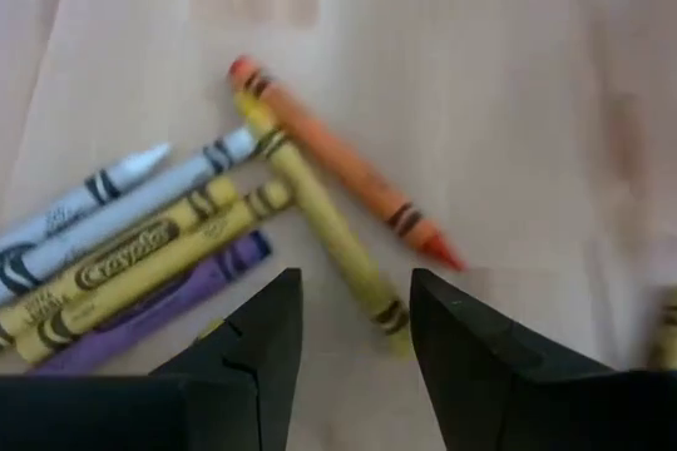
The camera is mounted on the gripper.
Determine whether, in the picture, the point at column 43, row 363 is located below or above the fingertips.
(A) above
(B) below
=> (B)
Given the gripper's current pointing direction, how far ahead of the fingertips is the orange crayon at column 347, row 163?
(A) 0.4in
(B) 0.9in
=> (B)
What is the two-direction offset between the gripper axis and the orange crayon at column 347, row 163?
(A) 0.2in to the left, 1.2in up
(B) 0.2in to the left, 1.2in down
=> (A)
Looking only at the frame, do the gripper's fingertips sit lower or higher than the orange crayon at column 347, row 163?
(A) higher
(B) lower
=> (B)
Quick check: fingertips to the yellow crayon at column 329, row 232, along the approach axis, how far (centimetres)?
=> 1.1cm
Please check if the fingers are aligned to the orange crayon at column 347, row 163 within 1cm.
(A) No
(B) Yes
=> (A)
